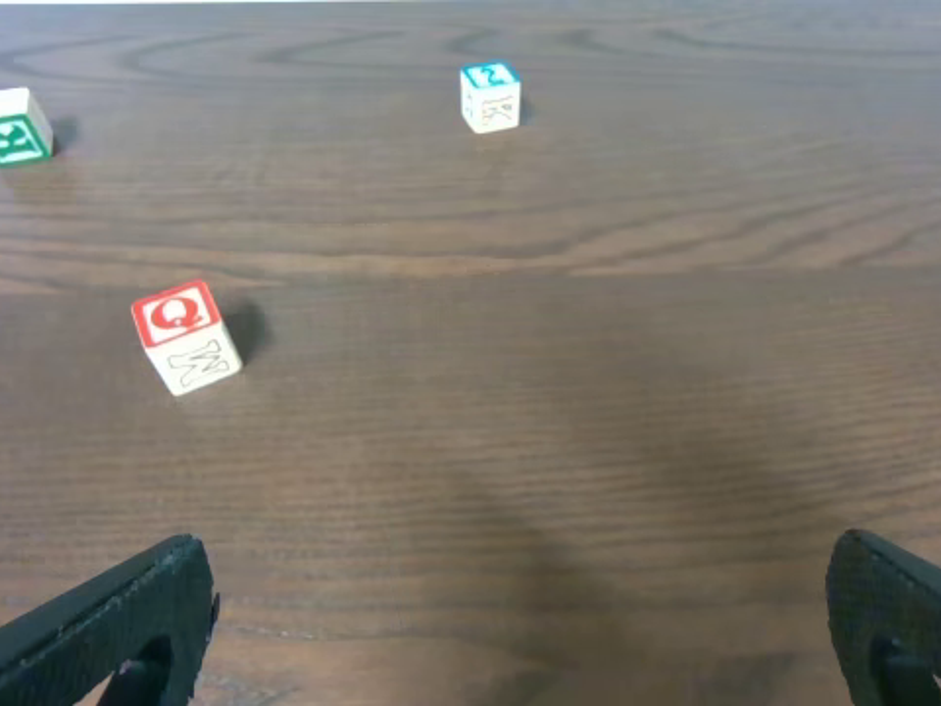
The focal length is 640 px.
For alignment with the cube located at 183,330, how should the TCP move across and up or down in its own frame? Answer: left by 0.131 metres, then down by 0.026 metres
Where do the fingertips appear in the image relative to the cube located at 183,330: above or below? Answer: below
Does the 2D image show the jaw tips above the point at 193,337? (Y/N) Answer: N
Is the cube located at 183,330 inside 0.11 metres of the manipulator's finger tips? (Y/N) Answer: N
